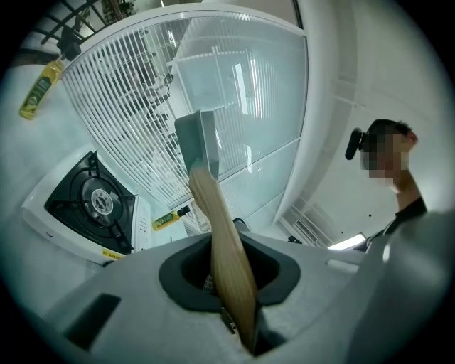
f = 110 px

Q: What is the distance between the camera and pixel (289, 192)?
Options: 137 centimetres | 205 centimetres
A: 205 centimetres
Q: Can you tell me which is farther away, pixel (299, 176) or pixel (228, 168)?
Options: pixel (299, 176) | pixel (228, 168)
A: pixel (299, 176)
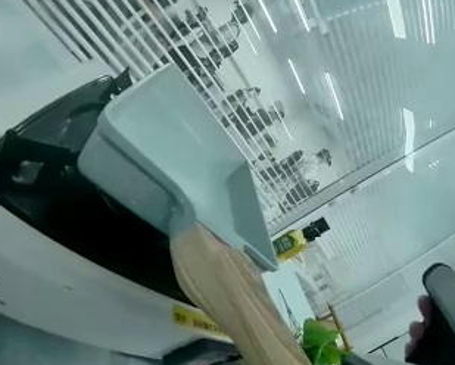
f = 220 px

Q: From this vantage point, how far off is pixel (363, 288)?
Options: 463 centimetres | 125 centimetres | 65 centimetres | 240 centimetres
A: 125 centimetres
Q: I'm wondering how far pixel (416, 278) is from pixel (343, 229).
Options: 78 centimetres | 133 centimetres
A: 133 centimetres
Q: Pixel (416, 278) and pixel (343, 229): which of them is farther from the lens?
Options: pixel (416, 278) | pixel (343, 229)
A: pixel (416, 278)
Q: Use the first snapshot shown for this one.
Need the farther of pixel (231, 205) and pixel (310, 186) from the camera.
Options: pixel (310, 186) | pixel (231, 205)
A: pixel (310, 186)
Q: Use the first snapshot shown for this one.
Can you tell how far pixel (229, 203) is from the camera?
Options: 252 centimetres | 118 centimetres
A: 118 centimetres
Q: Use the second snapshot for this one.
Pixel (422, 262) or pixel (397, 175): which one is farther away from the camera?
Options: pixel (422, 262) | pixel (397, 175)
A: pixel (422, 262)
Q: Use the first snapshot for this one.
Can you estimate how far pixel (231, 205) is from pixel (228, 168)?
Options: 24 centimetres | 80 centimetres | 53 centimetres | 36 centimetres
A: 53 centimetres
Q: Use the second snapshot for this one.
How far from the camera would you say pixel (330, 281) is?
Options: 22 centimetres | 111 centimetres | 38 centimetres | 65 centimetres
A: 111 centimetres
